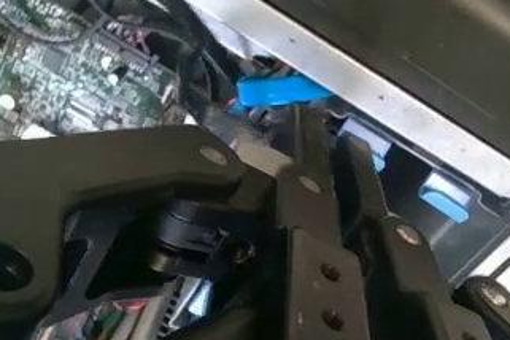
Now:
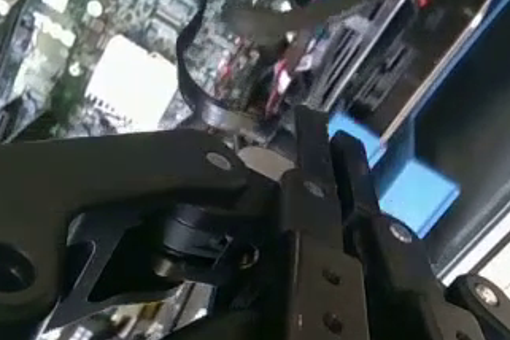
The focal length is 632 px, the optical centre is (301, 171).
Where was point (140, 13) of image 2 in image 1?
[54, 104]
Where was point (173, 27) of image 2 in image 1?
[88, 117]
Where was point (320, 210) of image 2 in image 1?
on the gripper
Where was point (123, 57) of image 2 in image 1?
hidden
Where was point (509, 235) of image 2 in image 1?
out of view
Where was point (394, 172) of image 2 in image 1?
hidden
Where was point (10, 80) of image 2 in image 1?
out of view
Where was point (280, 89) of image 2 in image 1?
hidden
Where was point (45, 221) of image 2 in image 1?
on the gripper
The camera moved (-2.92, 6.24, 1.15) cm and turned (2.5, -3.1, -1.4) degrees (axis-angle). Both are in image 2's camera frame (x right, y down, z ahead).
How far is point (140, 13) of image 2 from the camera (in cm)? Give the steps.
Match in image 1: (54, 104)
Lens distortion: small
Without the rotation = (54, 104) rotated by (-2.5, 3.1, 1.4) degrees = (95, 127)
Disparity in y = 127 - 13 = 114 px
Pixels from centre = 127 - 171 = -44 px
Depth = (focal length * move down - pixels from centre * move ahead) / disparity = (632 * 6.24 - (-44) * 1.15) / 114 = (3943.68 - (-50.6)) / 114 = 3994.28 / 114 = 35.0 cm
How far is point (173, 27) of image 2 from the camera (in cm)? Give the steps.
Match in image 1: (88, 117)
Lens distortion: small
Without the rotation = (88, 117) rotated by (-2.5, 3.1, 1.4) degrees = (127, 141)
Disparity in y = 141 - 27 = 114 px
Pixels from centre = 141 - 171 = -30 px
Depth = (focal length * move down - pixels from centre * move ahead) / disparity = (632 * 6.24 - (-30) * 1.15) / 114 = (3943.68 - (-34.5)) / 114 = 3978.18 / 114 = 34.9 cm
